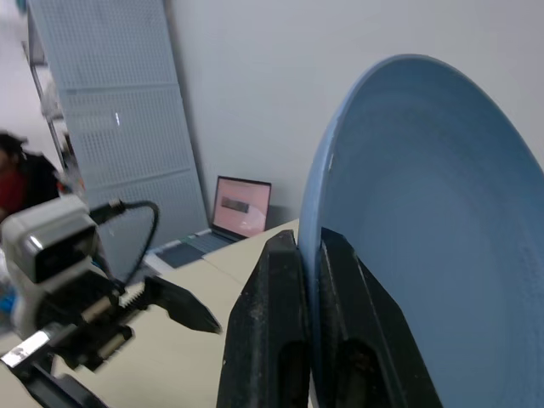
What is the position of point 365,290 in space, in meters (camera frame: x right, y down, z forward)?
(0.019, 0.017, 0.068)

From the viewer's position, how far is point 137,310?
0.24 metres

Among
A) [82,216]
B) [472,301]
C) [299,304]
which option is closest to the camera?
[299,304]

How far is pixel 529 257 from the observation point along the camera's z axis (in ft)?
0.59

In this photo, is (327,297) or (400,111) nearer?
(327,297)

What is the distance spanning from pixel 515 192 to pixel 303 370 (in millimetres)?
178

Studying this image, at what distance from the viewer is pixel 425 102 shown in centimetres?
15.6

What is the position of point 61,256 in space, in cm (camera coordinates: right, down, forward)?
(-12.9, 3.2, 21.0)

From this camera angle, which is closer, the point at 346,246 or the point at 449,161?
the point at 346,246

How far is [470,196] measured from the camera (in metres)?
0.18

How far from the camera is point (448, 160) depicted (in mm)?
170

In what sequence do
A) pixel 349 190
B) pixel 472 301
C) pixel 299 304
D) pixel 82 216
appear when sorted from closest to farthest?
pixel 299 304
pixel 349 190
pixel 472 301
pixel 82 216

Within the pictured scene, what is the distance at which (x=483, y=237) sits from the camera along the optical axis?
0.582ft

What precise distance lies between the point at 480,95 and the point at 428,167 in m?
0.05

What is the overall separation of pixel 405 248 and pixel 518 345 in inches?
3.28

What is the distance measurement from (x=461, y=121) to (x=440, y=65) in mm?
37

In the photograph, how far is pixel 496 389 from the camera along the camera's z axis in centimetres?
14.9

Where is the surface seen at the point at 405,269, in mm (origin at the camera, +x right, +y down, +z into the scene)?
(57, 27, 141)

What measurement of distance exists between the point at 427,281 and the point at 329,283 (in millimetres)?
98

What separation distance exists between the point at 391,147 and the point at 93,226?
18.7 cm

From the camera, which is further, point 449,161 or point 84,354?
point 84,354

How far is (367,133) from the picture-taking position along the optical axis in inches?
5.28

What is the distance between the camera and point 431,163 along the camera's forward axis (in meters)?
0.16
